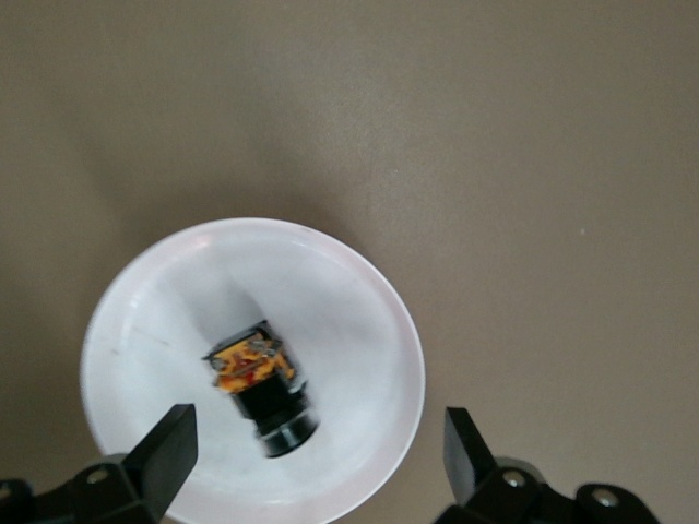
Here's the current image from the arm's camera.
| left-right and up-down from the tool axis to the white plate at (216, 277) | left: 6.2 cm, then up: 4.4 cm |
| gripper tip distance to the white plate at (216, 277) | 10.5 cm |
